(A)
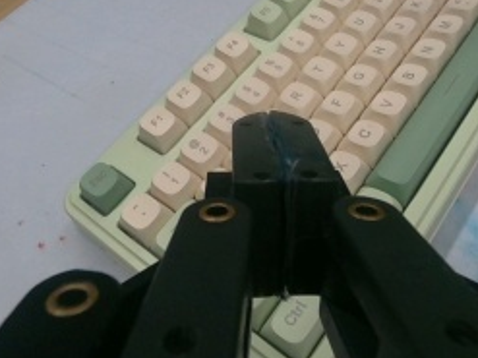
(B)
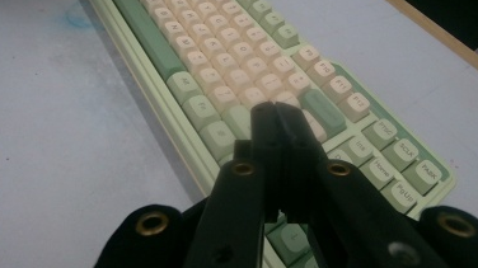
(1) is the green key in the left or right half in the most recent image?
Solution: right
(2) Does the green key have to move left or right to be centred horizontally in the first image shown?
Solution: right
